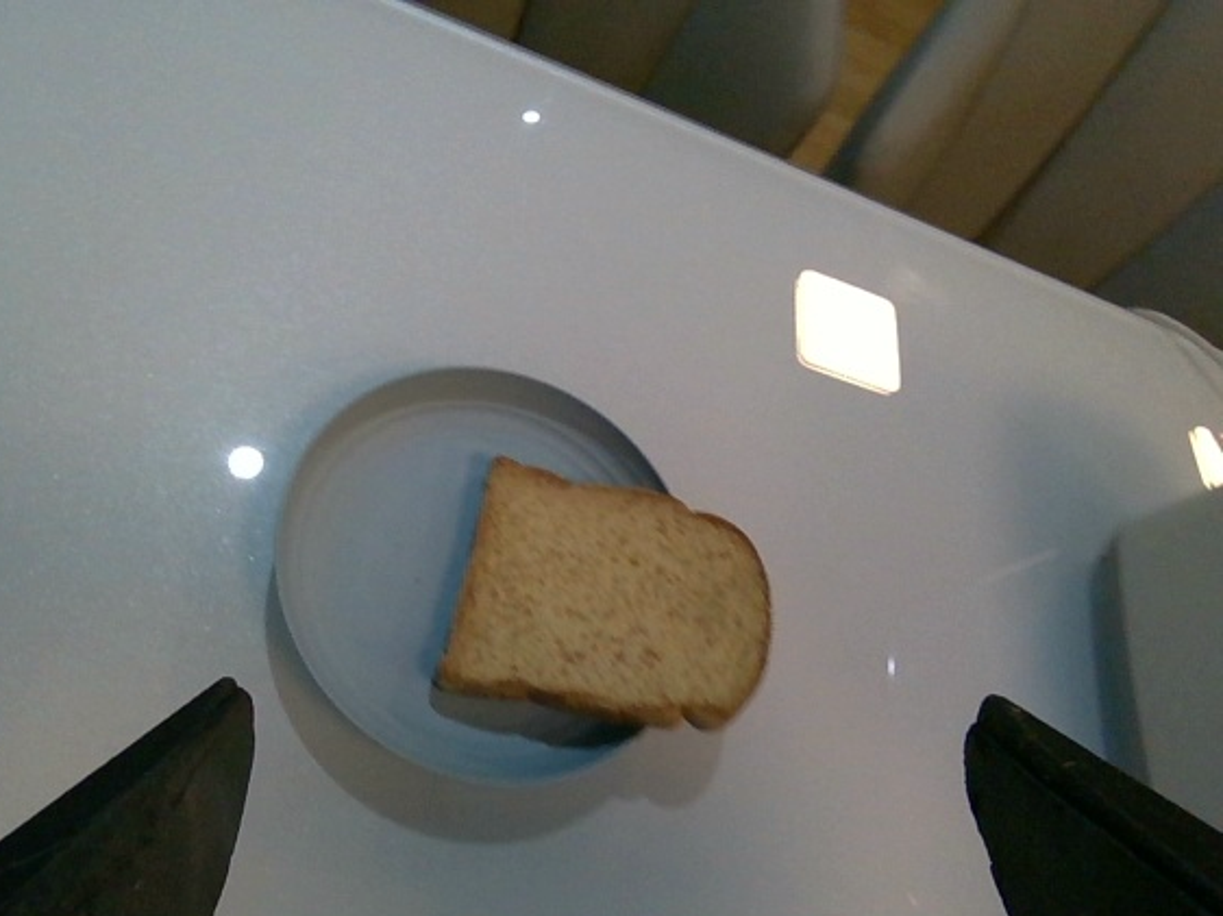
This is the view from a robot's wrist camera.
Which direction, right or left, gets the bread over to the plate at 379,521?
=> Left.
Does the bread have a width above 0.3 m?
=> No.
